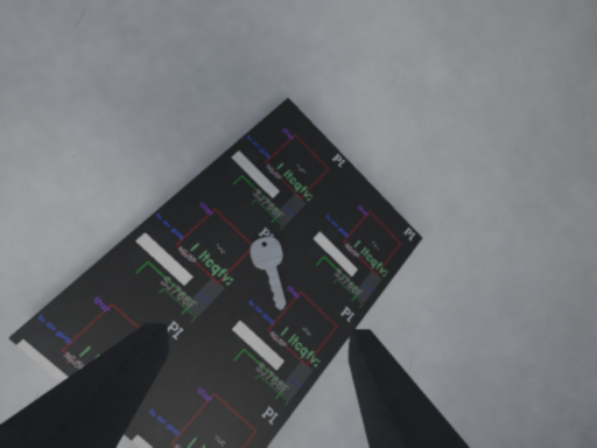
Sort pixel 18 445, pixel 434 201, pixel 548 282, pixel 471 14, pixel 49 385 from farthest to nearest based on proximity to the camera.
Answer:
pixel 471 14
pixel 548 282
pixel 434 201
pixel 49 385
pixel 18 445

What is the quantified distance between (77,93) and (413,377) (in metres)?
0.346

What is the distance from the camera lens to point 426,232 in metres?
0.266

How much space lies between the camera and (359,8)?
28.3 centimetres

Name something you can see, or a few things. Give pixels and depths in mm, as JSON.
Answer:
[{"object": "book", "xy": [229, 299], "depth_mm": 191}, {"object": "key", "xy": [269, 264], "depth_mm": 198}]

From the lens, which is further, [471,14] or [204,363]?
[471,14]

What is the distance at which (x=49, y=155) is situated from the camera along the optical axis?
19.4 cm

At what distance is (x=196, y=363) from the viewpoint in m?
0.181

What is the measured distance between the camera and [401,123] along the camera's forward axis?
27.6cm

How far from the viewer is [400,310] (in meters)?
0.248

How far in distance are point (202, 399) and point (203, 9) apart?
0.983 feet

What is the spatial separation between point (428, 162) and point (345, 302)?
6.50 inches

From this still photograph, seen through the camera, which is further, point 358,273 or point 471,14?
point 471,14

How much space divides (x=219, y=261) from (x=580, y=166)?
42.6 cm

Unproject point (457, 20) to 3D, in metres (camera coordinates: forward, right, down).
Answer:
(0.317, 0.179, -0.229)

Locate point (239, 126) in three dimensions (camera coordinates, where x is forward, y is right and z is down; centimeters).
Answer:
(23.3, -4.9, -8.0)

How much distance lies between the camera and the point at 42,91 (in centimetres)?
19.9

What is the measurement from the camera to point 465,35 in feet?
1.039
